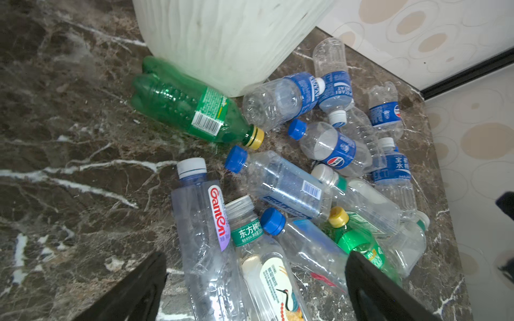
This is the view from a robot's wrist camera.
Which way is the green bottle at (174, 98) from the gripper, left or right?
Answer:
Left.
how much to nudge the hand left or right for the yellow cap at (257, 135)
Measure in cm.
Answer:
0.7 cm to the right.
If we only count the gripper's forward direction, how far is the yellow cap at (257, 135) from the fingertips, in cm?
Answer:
17.5 cm.
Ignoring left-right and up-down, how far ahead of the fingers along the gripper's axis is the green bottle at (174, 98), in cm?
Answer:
14.1 cm.
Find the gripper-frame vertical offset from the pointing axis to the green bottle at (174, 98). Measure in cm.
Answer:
5.7 cm up.
